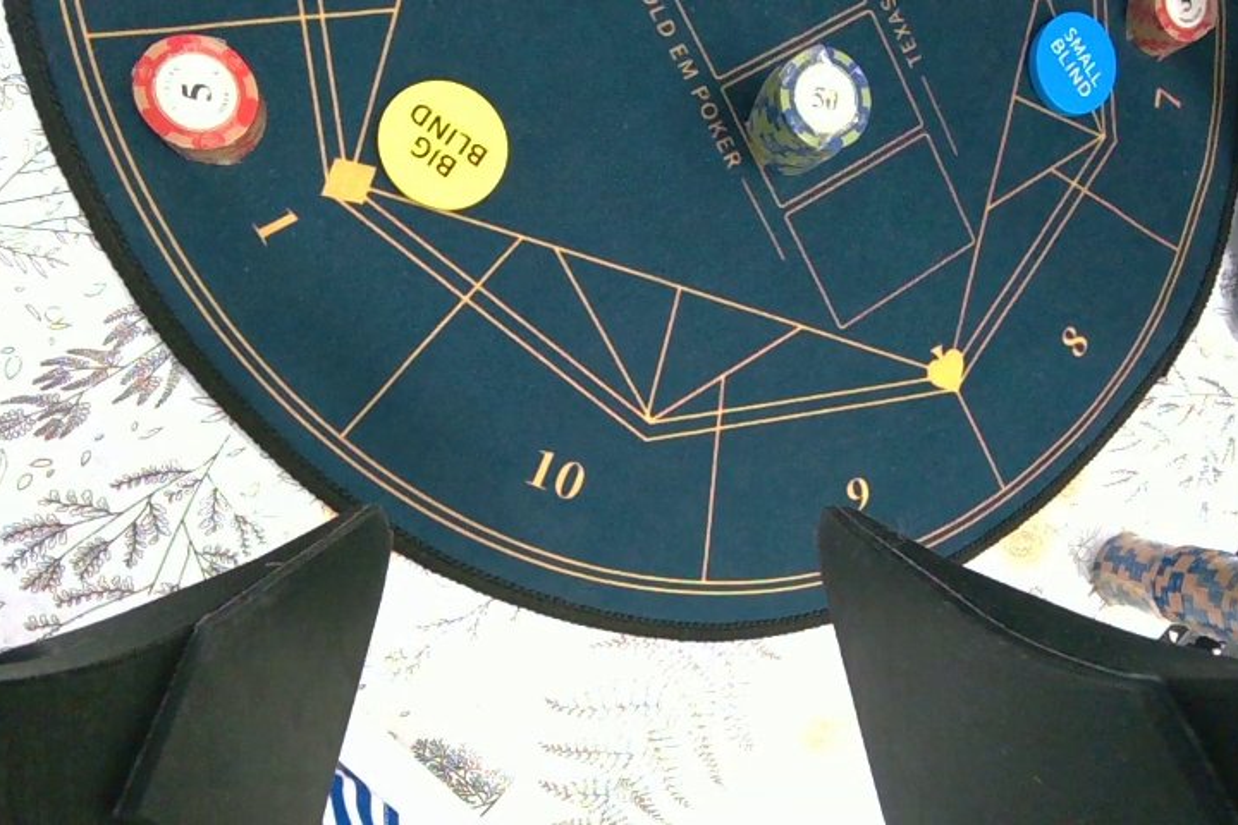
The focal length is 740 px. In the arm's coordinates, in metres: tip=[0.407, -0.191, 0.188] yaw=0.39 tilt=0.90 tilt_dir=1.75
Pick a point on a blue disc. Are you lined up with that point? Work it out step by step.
Blue disc: at (1072, 55)
Going straight down, the gripper lands at: (506, 464)
Error right in the image ≈ 0.281 m
Error up in the image ≈ 0.206 m
Image right, in the arm's axes = (cos(yaw), sin(yaw)) = (cos(0.39), sin(0.39)) = (0.925, 0.380)
Image up, in the arm's axes = (-sin(yaw), cos(yaw)) = (-0.380, 0.925)
Move = error right × image right + error up × image up = 0.281 × (0.925, 0.380) + 0.206 × (-0.380, 0.925) = (0.182, 0.297) m
Target = tip + move = (0.407, -0.191) + (0.182, 0.297) = (0.589, 0.106) m
Length of the move = √(0.182² + 0.297²) = 0.348 m
Lined up (within 0.02 m)? 0.348 ≥ 0.02, so no
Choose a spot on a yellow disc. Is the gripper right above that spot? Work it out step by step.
Yellow disc: at (439, 136)
Going straight down, the gripper lands at: (506, 464)
Error right in the image ≈ -0.029 m
Error up in the image ≈ 0.132 m
Image right, in the arm's axes = (cos(yaw), sin(yaw)) = (cos(0.39), sin(0.39)) = (0.925, 0.380)
Image up, in the arm's axes = (-sin(yaw), cos(yaw)) = (-0.380, 0.925)
Move = error right × image right + error up × image up = -0.029 × (0.925, 0.380) + 0.132 × (-0.380, 0.925) = (-0.077, 0.111) m
Target = tip + move = (0.407, -0.191) + (-0.077, 0.111) = (0.330, -0.080) m
Length of the move = √((-0.077)² + 0.111²) = 0.135 m
Lined up (within 0.02 m)? 0.135 ≥ 0.02, so no
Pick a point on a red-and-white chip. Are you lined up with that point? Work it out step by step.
Red-and-white chip: at (196, 86)
Going straight down, the gripper lands at: (506, 464)
Error right in the image ≈ -0.114 m
Error up in the image ≈ 0.136 m
Image right, in the arm's axes = (cos(yaw), sin(yaw)) = (cos(0.39), sin(0.39)) = (0.925, 0.380)
Image up, in the arm's axes = (-sin(yaw), cos(yaw)) = (-0.380, 0.925)
Move = error right × image right + error up × image up = -0.114 × (0.925, 0.380) + 0.136 × (-0.380, 0.925) = (-0.157, 0.082) m
Target = tip + move = (0.407, -0.191) + (-0.157, 0.082) = (0.250, -0.109) m
Length of the move = √((-0.157)² + 0.082²) = 0.177 m
Lined up (within 0.02 m)? 0.177 ≥ 0.02, so no
